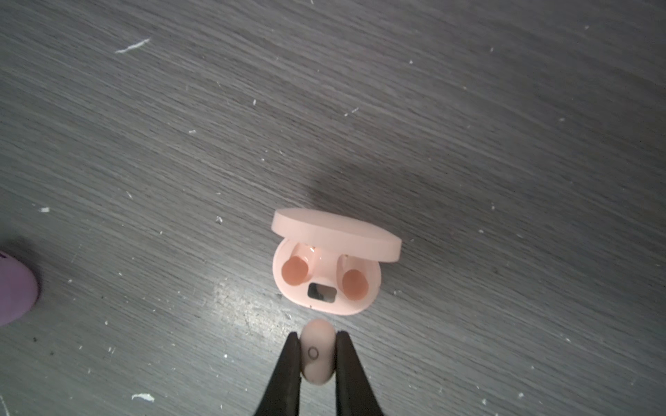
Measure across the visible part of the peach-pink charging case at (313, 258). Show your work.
Actual size ~ 5.8 cm
Edge pixels: (276, 249), (380, 275)
Apparent size = sqrt((380 - 276)**2 + (275 - 249)**2) = 107 px
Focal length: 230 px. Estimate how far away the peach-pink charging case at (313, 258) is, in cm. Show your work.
Depth = focal length * actual size / apparent size = 230 * 5.8 / 107 = 12.5 cm
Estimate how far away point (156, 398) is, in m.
0.158
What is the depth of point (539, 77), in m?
0.130
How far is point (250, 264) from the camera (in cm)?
14.8
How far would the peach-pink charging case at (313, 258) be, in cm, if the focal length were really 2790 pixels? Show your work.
Depth = focal length * actual size / apparent size = 2790 * 5.8 / 107 = 151.2 cm
